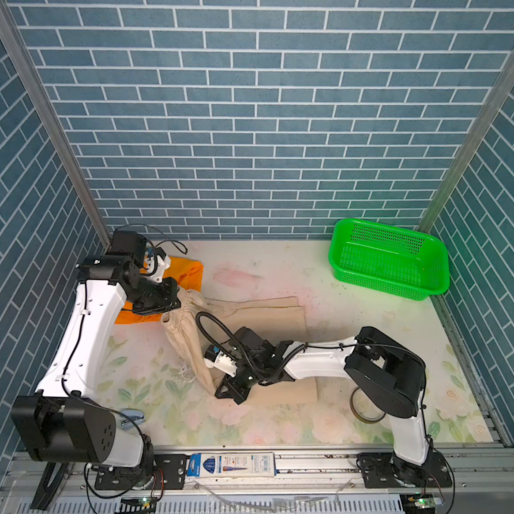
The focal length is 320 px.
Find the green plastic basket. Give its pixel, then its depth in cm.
(399, 262), 118.0 cm
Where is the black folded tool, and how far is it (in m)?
(45, 494), 0.704 m
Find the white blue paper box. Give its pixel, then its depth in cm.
(199, 464), 75.3 cm
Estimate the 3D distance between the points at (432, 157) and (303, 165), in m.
0.402
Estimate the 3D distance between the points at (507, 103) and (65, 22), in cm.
112.5
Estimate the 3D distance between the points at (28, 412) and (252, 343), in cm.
43.6
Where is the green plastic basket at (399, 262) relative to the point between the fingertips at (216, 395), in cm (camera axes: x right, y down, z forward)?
62.8, -35.9, 32.4
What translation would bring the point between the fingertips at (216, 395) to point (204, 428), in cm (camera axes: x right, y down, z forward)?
-2.7, 6.9, -3.8
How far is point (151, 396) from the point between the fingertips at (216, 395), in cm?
17.6
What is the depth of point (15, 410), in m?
0.399
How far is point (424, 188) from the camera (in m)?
1.113
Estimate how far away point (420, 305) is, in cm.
107.3
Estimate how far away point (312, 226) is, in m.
1.236
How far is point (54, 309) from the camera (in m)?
0.950
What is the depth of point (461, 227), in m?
1.034
